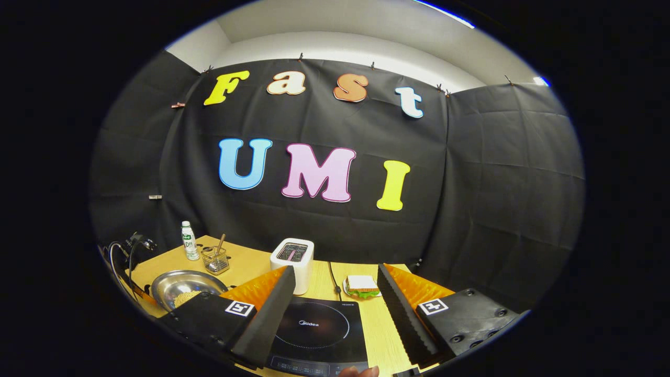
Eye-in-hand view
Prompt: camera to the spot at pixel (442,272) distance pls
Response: Close to 808 mm.

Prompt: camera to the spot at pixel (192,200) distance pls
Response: Close to 750 mm.

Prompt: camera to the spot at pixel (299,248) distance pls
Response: Close to 597 mm.

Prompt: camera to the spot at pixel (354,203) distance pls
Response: Close to 920 mm.

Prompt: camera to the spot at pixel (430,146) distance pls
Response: Close to 930 mm.

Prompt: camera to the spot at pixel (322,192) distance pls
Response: Close to 905 mm.

